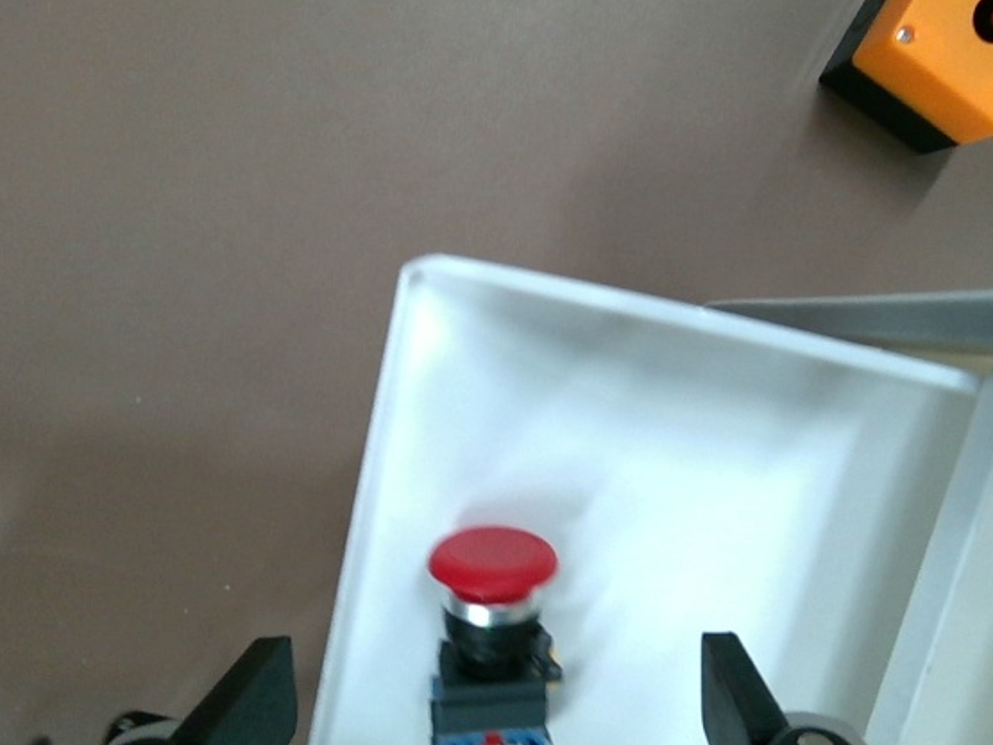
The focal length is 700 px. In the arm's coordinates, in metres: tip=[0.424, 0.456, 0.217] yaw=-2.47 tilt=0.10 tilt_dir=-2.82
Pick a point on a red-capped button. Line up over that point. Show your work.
Red-capped button: pixel (489, 563)
Spot straight below the gripper: (491, 581)
Offset right in the picture ≈ 0.000 m
Offset up in the picture ≈ 0.003 m
Picture right, in the arm's axes = (cos(yaw), sin(yaw)) = (cos(-2.47), sin(-2.47)) = (-0.783, -0.622)
Picture up, in the arm's axes = (-sin(yaw), cos(yaw)) = (0.622, -0.783)
Move = offset right × picture right + offset up × picture up = 0.000 × (-0.783, -0.622) + 0.003 × (0.622, -0.783) = (0.002, -0.002) m
Goal = tip + move = (0.424, 0.456) + (0.002, -0.002) = (0.426, 0.454) m
Distance to move = √(0.002² + (-0.002)²) = 0.003 m
Already lined up (within 0.02 m)? 0.003 < 0.02, so yes
